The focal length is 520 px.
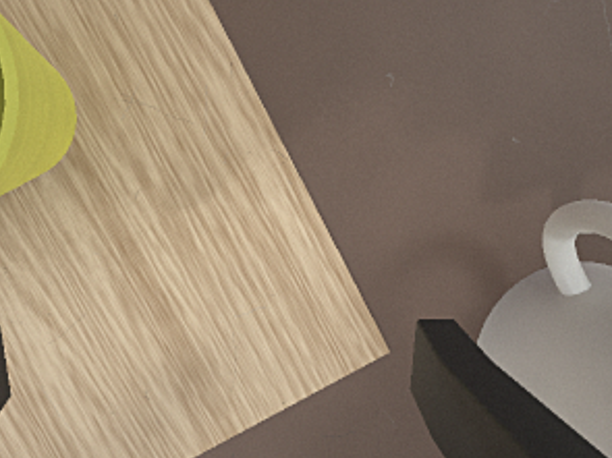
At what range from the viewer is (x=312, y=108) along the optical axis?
0.20 metres

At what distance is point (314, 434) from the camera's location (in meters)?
0.22

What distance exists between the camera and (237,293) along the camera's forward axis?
20.2 cm

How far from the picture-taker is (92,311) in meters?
0.20
